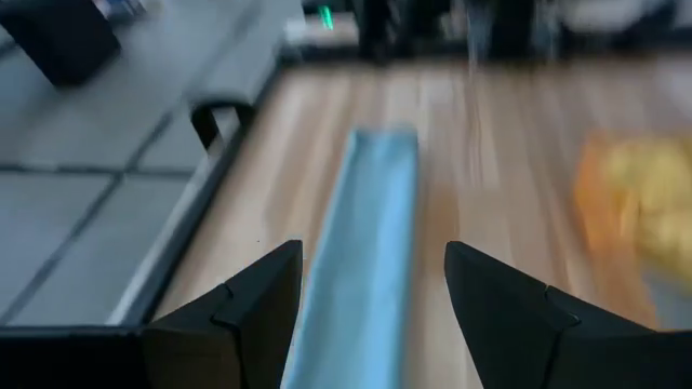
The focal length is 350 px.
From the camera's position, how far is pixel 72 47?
237.8 cm

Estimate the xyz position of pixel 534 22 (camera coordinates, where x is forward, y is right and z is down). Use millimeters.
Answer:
(484, 260, -245)

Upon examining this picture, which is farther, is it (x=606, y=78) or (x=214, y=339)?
(x=606, y=78)

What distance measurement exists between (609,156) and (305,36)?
508 mm

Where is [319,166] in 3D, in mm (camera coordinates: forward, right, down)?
(416, -34, -36)

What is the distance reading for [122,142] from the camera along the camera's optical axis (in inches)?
76.71

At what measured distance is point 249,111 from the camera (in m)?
0.48

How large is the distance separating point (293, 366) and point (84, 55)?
307.1cm

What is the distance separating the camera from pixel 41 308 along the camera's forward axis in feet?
4.26

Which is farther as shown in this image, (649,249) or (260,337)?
(649,249)

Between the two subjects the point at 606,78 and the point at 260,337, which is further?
the point at 606,78

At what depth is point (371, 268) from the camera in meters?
0.32

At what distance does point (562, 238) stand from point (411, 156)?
0.571 ft

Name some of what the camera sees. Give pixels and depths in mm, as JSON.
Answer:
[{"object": "strip", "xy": [373, 238], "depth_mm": 339}]

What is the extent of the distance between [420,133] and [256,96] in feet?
0.80

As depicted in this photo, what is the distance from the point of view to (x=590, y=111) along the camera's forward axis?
1.355 ft

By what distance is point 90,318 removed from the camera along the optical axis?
1.24 meters

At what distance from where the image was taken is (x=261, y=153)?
447 mm
